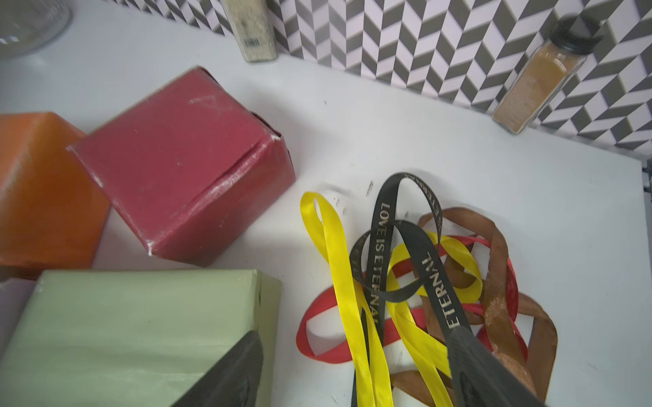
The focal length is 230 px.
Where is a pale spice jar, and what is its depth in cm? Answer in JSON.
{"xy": [558, 58], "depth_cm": 24.8}
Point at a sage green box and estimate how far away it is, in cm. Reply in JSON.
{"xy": [119, 338], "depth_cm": 16.3}
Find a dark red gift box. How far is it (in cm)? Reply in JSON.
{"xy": [186, 161], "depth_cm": 20.8}
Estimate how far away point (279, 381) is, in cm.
20.5
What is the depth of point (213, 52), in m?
0.389
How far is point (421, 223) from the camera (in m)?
0.260
